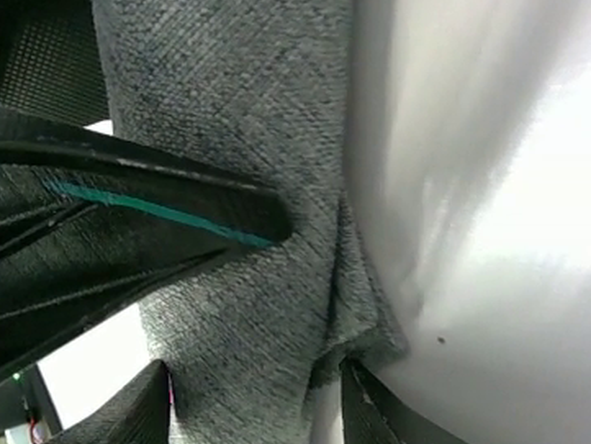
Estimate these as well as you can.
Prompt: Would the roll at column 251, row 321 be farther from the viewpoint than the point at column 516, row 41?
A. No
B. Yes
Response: B

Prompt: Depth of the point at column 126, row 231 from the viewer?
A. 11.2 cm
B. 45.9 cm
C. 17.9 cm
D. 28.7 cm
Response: A

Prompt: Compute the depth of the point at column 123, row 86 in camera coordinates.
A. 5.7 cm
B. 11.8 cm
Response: B

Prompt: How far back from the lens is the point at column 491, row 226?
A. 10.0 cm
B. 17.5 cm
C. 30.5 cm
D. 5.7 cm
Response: A

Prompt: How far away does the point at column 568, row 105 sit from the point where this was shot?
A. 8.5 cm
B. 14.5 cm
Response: A

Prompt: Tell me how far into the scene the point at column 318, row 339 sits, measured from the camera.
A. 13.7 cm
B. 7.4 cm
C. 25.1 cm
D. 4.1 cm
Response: A

